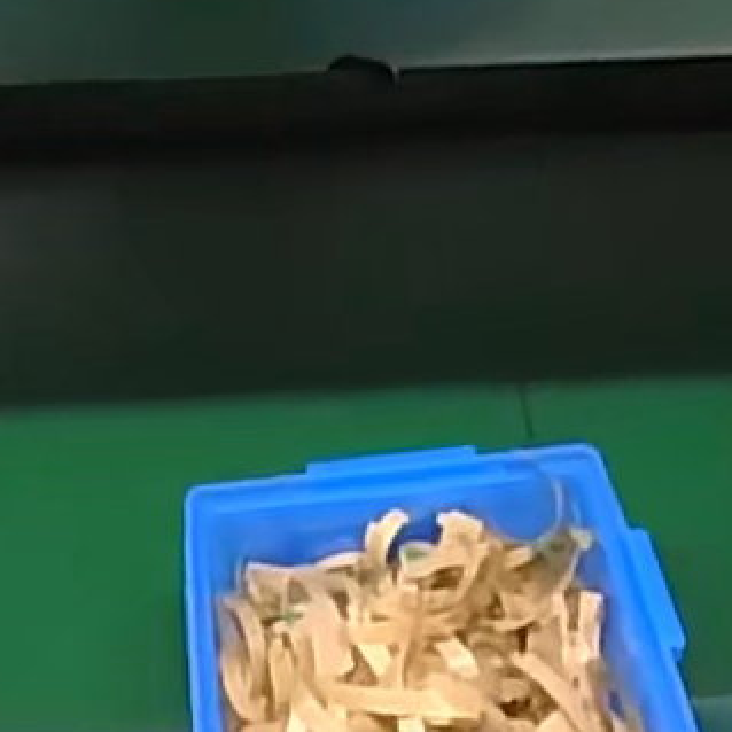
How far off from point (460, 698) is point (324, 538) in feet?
0.269

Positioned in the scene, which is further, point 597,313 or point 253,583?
point 597,313

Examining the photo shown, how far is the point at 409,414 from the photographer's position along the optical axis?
92.8 cm

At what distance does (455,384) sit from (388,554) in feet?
1.738

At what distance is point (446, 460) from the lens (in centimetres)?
40.1

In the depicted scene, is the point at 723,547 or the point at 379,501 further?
the point at 723,547

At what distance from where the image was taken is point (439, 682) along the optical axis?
1.129ft

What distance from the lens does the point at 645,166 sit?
879 mm

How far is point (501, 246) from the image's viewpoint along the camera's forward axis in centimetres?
91.1

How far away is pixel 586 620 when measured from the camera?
1.252 ft

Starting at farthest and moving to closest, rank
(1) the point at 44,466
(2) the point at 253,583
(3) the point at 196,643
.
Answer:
(1) the point at 44,466
(2) the point at 253,583
(3) the point at 196,643

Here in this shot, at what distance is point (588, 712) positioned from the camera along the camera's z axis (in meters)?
0.360

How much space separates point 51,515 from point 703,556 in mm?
406

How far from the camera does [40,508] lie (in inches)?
32.02

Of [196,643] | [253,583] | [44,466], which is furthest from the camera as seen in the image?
[44,466]

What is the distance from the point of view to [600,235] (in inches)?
35.18

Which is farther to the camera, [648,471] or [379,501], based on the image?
[648,471]

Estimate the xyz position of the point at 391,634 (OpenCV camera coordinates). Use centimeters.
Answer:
(0.7, 6.8, 35.2)

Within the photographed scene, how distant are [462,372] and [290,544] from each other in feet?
1.730

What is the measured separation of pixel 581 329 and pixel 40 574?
375mm

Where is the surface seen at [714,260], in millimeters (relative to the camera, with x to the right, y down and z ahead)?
(224, -68, 873)

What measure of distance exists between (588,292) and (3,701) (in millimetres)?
440

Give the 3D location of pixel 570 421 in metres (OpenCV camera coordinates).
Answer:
(0.135, 0.036, 0.906)
